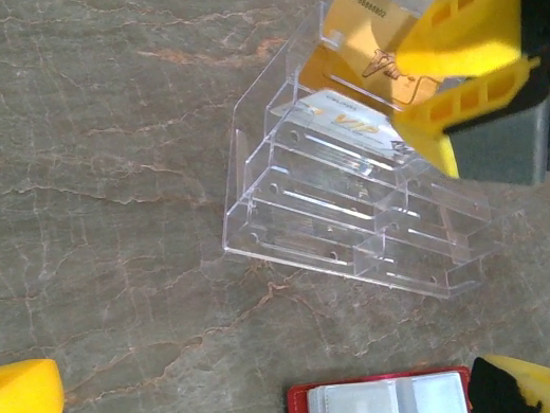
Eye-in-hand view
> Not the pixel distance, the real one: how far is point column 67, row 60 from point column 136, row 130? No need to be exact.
5 centimeters
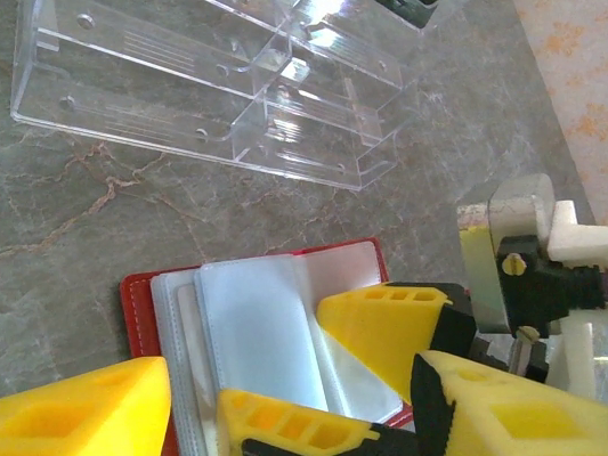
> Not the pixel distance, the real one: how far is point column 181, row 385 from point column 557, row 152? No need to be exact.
60 centimeters
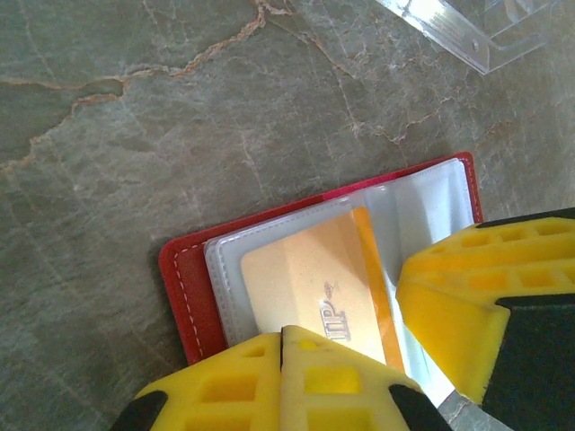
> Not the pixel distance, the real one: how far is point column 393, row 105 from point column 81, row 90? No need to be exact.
12 centimeters
